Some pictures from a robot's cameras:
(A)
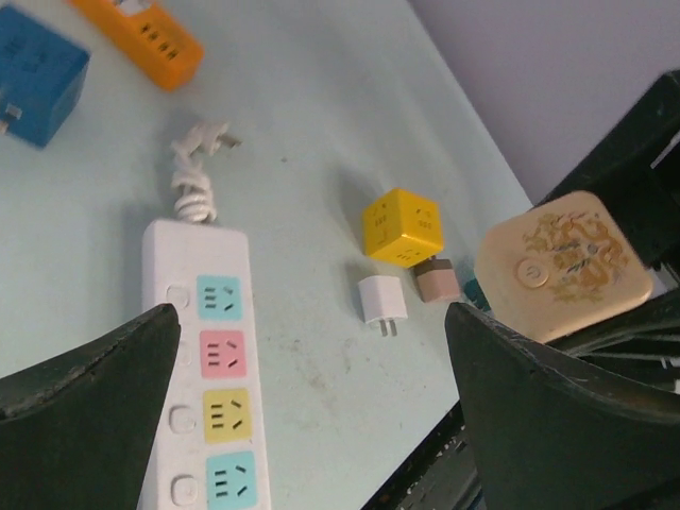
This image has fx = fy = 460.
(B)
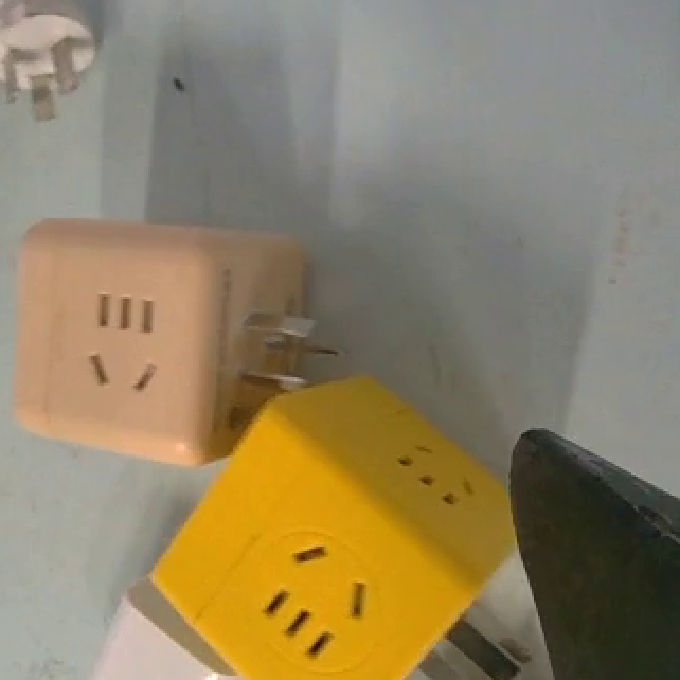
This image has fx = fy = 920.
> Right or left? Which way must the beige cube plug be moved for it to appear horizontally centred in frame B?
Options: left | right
right
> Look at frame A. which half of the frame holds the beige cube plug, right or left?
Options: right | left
right
